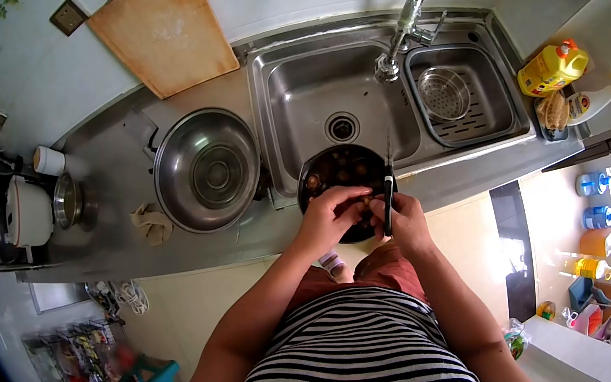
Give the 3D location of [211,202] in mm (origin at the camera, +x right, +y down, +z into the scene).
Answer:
(-222, 29, 584)

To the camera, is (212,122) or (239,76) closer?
(212,122)

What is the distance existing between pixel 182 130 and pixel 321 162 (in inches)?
13.60

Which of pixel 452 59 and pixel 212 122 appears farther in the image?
pixel 452 59

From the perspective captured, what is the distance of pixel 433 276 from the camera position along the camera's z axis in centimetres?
32.6

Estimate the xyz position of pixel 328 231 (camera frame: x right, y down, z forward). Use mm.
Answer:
(33, 58, 366)

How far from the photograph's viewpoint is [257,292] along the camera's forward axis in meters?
0.35

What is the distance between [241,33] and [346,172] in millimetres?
438

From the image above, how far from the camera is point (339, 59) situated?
0.67 m

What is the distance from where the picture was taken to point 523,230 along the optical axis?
1.18 meters

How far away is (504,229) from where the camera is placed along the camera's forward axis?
119.1cm

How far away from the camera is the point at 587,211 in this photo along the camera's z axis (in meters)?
1.11

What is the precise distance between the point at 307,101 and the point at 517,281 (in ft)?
5.26

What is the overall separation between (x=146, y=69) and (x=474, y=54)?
3.256 ft

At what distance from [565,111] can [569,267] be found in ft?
5.74

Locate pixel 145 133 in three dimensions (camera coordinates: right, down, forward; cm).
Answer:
(-46.5, -15.0, 62.5)

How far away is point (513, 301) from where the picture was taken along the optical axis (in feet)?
3.72

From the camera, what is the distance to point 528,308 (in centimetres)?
111.1

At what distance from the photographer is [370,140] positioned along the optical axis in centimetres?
77.2

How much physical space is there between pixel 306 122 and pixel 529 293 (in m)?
1.74

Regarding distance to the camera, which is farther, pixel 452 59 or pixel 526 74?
pixel 452 59
